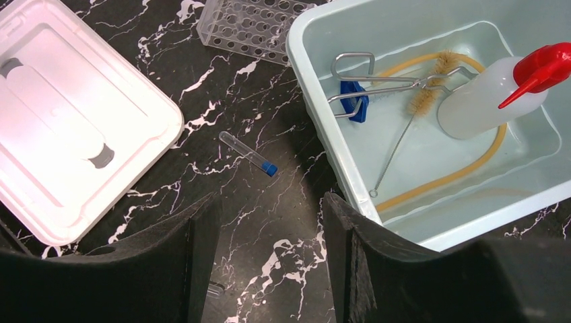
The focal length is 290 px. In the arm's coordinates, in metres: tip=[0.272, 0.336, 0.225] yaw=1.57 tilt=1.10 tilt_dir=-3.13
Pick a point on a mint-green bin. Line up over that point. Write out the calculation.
Mint-green bin: pixel (490, 29)
Going straight down, the gripper lands at: (281, 217)
Error right in the image ≈ 0.261 m
Error up in the image ≈ 0.223 m
Image right, in the arm's axes = (cos(yaw), sin(yaw)) = (cos(1.57), sin(1.57)) = (0.001, 1.000)
Image up, in the arm's axes = (-sin(yaw), cos(yaw)) = (-1.000, 0.001)
Move = error right * image right + error up * image up = 0.261 * (0.001, 1.000) + 0.223 * (-1.000, 0.001) = (-0.223, 0.261) m
New position = tip + move = (0.272, 0.336) + (-0.223, 0.261) = (0.049, 0.597) m
Distance to move = sqrt((-0.223)^2 + 0.261^2) = 0.343 m
Lined up to begin with (within 0.02 m)? 0.343 >= 0.02, so no
